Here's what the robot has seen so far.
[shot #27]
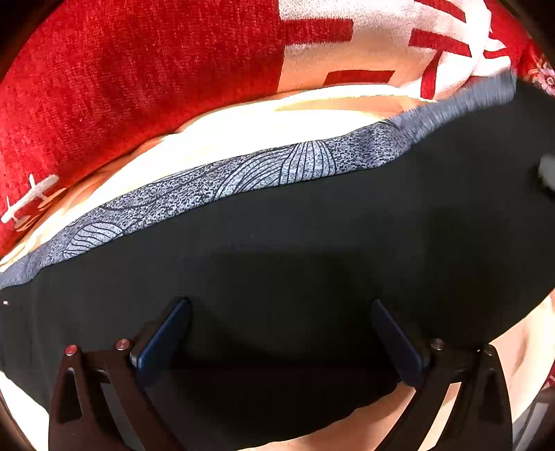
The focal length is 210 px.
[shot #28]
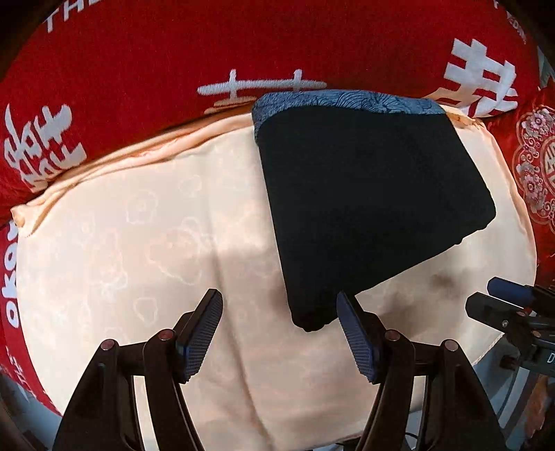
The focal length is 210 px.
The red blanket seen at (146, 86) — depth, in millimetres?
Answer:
Roughly 141 mm
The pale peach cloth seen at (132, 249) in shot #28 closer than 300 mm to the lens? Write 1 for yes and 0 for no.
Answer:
1
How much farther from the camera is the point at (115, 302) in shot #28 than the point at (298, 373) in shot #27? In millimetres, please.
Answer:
107 mm
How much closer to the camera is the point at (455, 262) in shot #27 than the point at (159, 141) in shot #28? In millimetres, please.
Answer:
111 mm
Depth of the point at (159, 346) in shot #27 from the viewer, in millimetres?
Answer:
Roughly 71 mm
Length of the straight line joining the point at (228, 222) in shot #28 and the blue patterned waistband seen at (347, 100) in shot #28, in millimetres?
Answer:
Roughly 198 mm
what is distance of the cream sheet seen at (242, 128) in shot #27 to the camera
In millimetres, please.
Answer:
Roughly 142 mm
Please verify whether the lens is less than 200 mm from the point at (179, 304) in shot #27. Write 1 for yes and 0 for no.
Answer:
1
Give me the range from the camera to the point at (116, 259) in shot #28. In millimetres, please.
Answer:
Roughly 210 mm
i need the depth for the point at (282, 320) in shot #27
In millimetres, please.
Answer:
Roughly 102 mm
